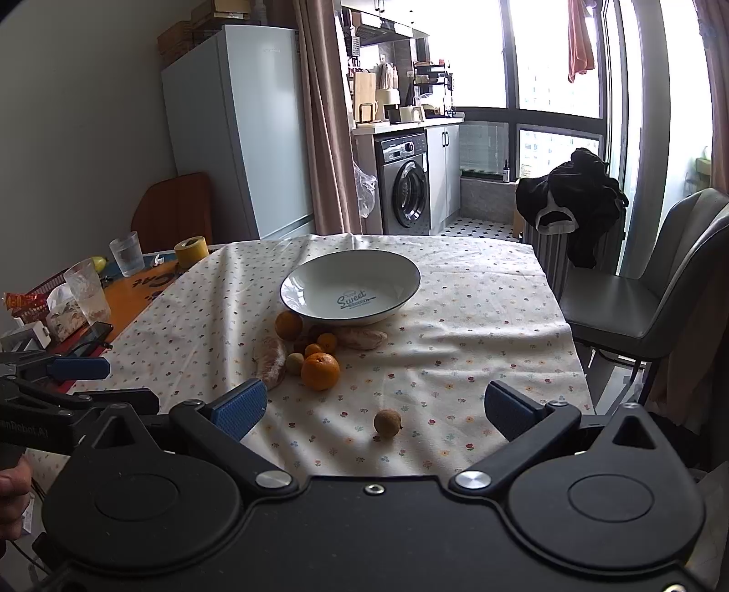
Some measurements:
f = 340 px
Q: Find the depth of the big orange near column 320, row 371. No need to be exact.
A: roughly 35 cm
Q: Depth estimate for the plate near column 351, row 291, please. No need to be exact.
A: roughly 53 cm
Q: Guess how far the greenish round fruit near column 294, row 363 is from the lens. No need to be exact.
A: roughly 38 cm
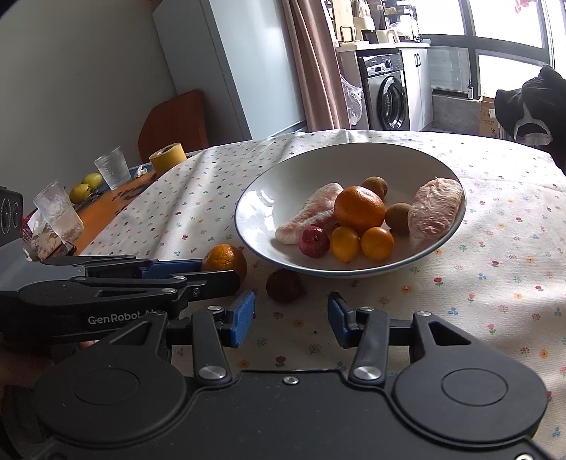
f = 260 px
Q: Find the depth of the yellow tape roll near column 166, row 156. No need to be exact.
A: roughly 51 cm
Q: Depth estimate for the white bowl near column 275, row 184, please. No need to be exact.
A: roughly 29 cm
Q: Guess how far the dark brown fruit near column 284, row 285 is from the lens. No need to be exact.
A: roughly 19 cm
